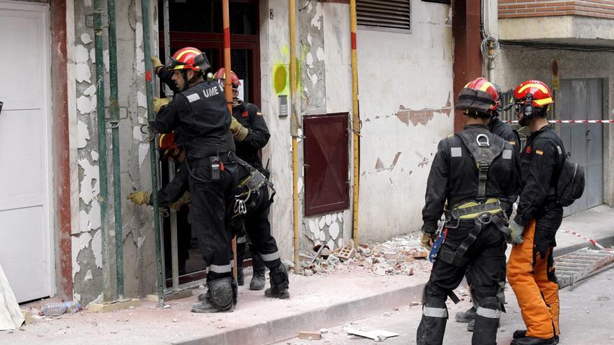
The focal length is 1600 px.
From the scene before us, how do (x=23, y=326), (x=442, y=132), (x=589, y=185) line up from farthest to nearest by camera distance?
(x=589, y=185), (x=442, y=132), (x=23, y=326)

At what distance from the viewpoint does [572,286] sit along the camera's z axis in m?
17.5

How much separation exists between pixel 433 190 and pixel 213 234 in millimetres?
2729

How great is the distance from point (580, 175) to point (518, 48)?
464 inches

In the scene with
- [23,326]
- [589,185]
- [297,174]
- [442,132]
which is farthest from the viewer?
[589,185]

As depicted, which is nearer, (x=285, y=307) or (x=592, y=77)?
(x=285, y=307)

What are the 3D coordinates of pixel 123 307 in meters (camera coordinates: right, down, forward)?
(-1.58, 1.16, 13.74)

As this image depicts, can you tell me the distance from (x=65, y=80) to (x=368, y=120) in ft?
23.6

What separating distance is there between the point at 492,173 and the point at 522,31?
12.6 m

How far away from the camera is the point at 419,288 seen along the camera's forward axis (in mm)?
16366

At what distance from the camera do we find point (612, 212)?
27.8 metres

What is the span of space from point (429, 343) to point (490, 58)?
1251 centimetres

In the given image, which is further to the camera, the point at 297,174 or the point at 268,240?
the point at 297,174

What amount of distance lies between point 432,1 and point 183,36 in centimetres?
723

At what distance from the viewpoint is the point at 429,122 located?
72.3ft

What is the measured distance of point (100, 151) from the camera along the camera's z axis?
13350mm

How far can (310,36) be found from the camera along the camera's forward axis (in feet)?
59.5

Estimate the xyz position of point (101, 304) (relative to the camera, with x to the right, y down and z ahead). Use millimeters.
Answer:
(-1738, 1121, 13514)

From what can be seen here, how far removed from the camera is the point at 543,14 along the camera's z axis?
23369 millimetres

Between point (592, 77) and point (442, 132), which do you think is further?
point (592, 77)

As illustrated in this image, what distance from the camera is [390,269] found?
17395 mm

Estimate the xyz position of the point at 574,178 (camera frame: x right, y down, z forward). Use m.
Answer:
(2.17, 0.05, 12.98)

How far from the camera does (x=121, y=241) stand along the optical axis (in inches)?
536
